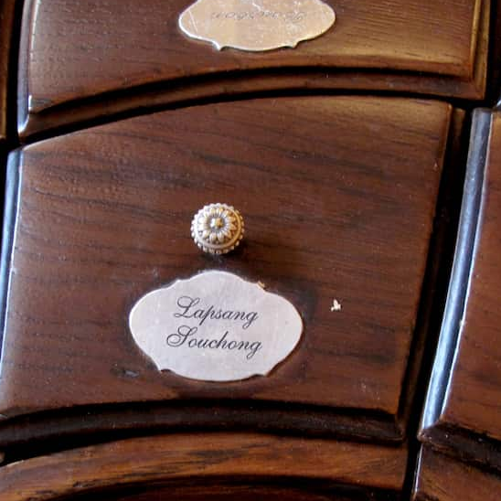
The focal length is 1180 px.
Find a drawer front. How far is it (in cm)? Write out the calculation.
Position in the image: (293, 246)
Edge pixels: (0, 325), (434, 203)
Apparent size = sqrt((434 - 0)^2 + (325 - 203)^2) = 451 px
Real size: about 14.0 cm
Depth = focal length * real size / apparent size = 1180 * 14.0 / 451 = 36.6 cm
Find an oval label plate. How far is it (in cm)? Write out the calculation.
Position in the image: (216, 328)
Edge pixels: (128, 324), (302, 333)
Apparent size = sqrt((302 - 128)^2 + (333 - 324)^2) = 174 px
Real size: about 5.2 cm
Depth = focal length * real size / apparent size = 1180 * 5.2 / 174 = 35.3 cm
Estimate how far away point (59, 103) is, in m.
0.388
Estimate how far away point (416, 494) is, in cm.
35.0
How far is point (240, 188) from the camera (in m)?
0.373
